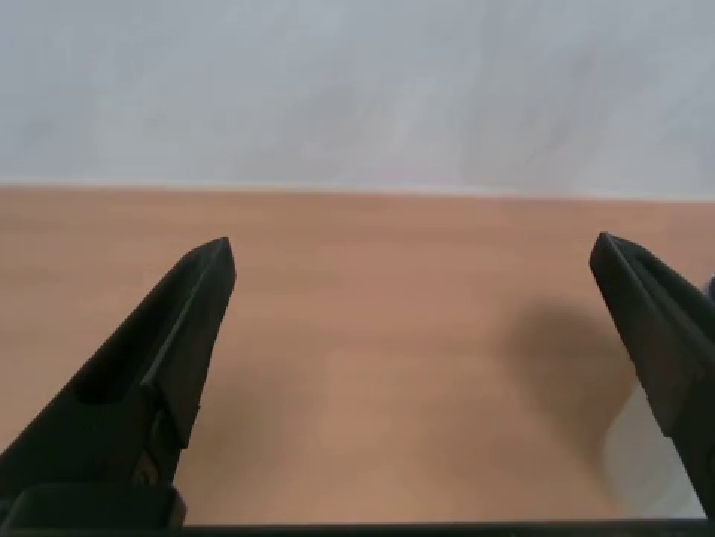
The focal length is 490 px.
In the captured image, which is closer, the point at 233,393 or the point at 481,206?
the point at 233,393

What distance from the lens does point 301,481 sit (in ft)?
1.388

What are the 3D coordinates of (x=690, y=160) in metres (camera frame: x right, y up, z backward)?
(0.563, 0.183, -0.779)

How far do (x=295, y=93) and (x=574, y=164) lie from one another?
466 mm

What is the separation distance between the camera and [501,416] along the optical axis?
476mm

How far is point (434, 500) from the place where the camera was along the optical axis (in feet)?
1.352

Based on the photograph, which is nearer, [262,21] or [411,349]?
[411,349]

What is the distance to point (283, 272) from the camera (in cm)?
63.4

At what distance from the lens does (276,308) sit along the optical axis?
0.584 metres

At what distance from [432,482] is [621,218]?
22.50 inches

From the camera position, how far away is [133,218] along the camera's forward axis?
2.346 feet

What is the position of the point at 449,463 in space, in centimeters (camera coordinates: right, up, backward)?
(8.5, -18.0, -43.8)

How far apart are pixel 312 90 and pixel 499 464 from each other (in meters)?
0.560

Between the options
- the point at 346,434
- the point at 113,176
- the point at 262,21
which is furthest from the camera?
the point at 113,176

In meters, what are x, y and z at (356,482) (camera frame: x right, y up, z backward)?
(0.000, -0.190, -0.424)

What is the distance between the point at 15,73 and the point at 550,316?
0.817 m

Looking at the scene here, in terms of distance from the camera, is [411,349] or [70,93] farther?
[70,93]

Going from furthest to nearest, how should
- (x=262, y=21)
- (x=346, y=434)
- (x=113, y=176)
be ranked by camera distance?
(x=113, y=176)
(x=262, y=21)
(x=346, y=434)

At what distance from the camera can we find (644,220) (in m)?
0.767

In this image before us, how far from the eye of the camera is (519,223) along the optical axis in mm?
744

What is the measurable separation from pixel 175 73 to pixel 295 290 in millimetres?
371

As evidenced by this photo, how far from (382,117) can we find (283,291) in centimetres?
32.1

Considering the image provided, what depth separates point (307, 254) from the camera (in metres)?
0.665
